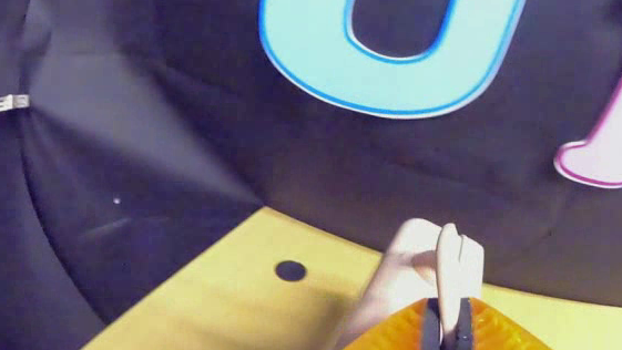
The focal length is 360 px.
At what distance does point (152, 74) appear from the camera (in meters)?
0.508

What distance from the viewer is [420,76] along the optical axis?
1.064 feet

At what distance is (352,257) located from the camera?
2.097 feet

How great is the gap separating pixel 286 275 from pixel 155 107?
378 mm

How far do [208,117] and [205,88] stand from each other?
5.5cm

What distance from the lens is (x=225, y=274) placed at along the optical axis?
595 mm

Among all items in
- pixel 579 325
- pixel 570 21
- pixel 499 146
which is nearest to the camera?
pixel 570 21

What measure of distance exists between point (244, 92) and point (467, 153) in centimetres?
29.4

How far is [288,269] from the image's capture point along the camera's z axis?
61.3 centimetres

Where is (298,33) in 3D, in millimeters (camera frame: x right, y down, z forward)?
(-22, -164, 349)

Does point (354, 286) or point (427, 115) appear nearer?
point (427, 115)

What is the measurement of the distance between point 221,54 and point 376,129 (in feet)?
0.756

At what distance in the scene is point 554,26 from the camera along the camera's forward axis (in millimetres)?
239

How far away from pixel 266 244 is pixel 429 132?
416 millimetres

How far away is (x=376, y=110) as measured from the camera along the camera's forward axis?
36.5 centimetres

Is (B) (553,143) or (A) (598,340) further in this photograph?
(A) (598,340)

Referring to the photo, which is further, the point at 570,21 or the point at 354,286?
the point at 354,286

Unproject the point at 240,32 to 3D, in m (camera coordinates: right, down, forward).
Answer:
(-0.099, -0.186, 0.398)

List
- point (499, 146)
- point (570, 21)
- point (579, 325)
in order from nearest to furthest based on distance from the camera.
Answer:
point (570, 21) → point (499, 146) → point (579, 325)

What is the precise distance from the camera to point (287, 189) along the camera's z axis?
0.549 meters

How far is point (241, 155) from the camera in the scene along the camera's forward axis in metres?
0.539

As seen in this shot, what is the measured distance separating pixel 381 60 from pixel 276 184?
0.290 meters

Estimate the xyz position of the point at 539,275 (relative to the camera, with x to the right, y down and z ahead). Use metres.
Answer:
(0.324, 0.186, 0.434)
